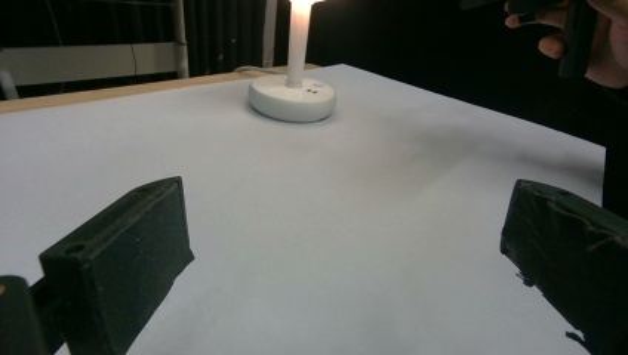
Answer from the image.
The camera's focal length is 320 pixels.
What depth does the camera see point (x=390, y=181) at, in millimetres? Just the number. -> 318
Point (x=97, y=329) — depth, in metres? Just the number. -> 0.055
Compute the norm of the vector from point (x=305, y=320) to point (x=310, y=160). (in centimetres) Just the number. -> 18.3
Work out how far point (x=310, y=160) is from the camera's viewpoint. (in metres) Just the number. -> 0.332
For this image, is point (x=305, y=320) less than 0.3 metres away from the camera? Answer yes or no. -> Yes
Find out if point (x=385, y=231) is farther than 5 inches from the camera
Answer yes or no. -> Yes
